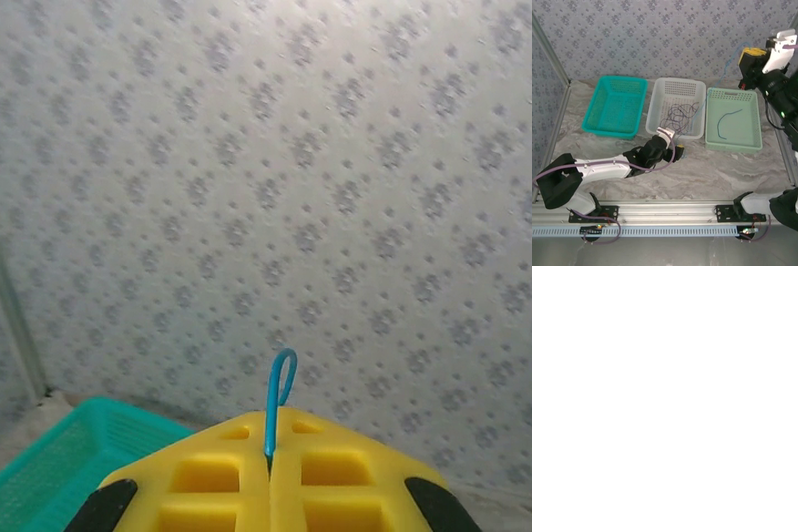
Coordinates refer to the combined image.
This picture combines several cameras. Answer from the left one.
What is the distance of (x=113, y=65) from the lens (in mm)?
631

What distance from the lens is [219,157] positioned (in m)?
0.64

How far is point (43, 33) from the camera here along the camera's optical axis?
0.65 meters

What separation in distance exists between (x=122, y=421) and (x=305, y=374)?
35.1 cm

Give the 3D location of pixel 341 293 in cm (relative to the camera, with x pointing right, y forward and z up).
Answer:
(11.6, 66.6, -4.2)

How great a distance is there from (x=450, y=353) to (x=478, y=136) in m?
0.32

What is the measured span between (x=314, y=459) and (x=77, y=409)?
0.83m

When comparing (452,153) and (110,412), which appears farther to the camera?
(110,412)

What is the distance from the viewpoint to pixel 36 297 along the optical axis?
0.91 m

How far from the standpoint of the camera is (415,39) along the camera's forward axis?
1.621 ft

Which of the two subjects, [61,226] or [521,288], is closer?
[521,288]

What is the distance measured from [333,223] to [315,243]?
43 mm

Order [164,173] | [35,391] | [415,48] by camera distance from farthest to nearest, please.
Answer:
1. [35,391]
2. [164,173]
3. [415,48]

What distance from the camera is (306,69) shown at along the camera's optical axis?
1.792 feet

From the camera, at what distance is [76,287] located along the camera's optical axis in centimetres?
86.1

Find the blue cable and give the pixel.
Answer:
[282, 386]

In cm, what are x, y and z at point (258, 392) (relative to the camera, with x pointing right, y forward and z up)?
(-1.4, 81.6, -23.9)

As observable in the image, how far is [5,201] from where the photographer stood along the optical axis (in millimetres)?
822
